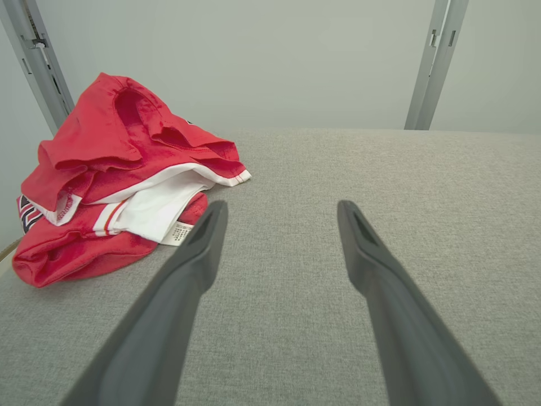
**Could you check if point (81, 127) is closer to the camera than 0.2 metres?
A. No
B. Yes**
A. No

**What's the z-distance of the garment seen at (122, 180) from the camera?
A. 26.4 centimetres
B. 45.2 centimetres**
A. 26.4 centimetres

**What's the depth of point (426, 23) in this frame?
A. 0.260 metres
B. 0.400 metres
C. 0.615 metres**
C. 0.615 metres

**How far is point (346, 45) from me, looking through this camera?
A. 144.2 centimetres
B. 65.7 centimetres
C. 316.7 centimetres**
B. 65.7 centimetres

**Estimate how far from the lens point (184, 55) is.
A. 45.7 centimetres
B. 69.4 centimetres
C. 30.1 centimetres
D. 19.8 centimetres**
B. 69.4 centimetres

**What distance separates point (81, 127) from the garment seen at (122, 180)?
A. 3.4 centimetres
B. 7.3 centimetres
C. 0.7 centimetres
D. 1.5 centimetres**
B. 7.3 centimetres

